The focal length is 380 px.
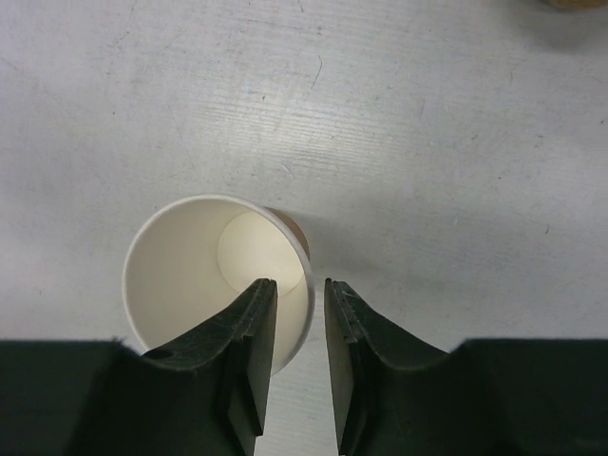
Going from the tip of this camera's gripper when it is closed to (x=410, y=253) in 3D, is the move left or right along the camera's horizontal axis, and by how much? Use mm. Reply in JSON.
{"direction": "right", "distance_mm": 72}

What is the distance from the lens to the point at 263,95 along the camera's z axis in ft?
0.789

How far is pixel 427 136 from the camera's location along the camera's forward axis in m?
0.229

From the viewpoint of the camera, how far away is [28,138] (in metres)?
0.269

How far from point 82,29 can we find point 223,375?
0.285m

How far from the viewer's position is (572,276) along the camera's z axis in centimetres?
22.5

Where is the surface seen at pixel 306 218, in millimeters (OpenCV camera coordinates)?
(3, -5, 245)

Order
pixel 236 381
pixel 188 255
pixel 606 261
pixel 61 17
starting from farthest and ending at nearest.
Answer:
pixel 61 17
pixel 606 261
pixel 188 255
pixel 236 381

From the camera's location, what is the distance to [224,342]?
8.1 cm

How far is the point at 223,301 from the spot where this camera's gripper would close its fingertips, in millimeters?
89

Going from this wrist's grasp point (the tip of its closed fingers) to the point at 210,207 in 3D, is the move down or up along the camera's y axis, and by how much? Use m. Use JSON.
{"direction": "up", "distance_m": 0.028}

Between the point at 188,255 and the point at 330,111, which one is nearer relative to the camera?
the point at 188,255

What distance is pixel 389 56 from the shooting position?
8.91 inches

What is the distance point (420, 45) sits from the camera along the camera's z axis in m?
0.223

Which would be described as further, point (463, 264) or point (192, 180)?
point (192, 180)

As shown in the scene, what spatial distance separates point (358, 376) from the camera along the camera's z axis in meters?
0.070

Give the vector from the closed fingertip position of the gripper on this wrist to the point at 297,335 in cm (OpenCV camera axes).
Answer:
(0.1, 2.7, 0.9)

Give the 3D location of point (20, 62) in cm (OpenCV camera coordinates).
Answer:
(-20.0, -11.7, 26.3)

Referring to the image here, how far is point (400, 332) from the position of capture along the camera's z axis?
9.0 centimetres

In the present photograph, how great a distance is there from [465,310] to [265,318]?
0.172m

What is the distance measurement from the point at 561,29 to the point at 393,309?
191mm

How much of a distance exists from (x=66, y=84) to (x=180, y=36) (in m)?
0.090

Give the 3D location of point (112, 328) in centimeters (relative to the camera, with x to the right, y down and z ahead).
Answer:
(-14.1, 7.6, 27.6)

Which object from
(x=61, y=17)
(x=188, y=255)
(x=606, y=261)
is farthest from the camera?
(x=61, y=17)

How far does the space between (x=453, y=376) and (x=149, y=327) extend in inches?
6.31

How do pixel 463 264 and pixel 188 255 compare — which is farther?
pixel 463 264

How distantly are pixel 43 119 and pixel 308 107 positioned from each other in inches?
7.55
